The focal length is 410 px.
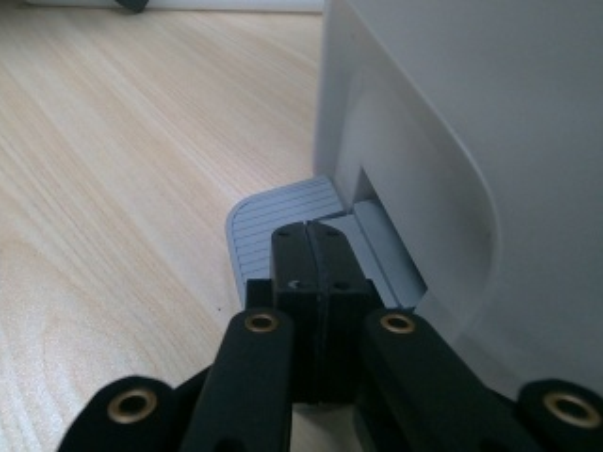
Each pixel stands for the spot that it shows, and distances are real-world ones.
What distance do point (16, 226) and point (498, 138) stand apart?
145 mm

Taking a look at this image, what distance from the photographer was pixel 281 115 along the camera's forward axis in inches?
7.10

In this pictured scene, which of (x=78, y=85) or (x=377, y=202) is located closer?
(x=377, y=202)

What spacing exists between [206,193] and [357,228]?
6.7 centimetres

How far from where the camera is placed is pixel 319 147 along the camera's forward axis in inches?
5.26

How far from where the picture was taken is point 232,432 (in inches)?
1.87

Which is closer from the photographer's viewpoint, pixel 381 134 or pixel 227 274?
pixel 381 134

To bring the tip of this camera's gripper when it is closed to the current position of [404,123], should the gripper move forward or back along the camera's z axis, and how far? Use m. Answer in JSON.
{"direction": "back", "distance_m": 0.031}

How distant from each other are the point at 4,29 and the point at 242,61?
133mm

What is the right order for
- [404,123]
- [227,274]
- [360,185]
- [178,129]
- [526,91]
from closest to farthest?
[526,91] < [404,123] < [360,185] < [227,274] < [178,129]

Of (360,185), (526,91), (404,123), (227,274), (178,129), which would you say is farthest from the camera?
(178,129)

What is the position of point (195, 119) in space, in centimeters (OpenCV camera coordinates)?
(-4.6, -4.6, 17.3)

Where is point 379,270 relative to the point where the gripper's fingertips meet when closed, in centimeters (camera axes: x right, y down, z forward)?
(2.0, 0.4, -1.7)

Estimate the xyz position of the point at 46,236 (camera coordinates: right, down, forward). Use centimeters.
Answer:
(-8.6, 0.3, 13.0)

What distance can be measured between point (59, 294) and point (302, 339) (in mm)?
85

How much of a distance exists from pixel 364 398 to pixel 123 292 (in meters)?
0.082

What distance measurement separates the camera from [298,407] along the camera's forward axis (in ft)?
0.301

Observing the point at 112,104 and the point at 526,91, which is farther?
the point at 112,104

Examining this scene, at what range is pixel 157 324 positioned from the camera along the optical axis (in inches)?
4.56

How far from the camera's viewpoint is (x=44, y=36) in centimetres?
20.5

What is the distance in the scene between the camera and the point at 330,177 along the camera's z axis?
0.448 feet

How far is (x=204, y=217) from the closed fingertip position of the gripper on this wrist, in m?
0.044

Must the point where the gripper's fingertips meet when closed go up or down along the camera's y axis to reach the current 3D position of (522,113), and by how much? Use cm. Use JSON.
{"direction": "up", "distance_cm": 2.0}

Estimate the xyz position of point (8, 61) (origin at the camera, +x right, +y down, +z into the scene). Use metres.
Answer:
(-0.145, -0.082, 0.189)

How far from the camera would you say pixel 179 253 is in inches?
5.18

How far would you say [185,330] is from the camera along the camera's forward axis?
11.6 centimetres

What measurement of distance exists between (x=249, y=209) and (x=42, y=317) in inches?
2.70
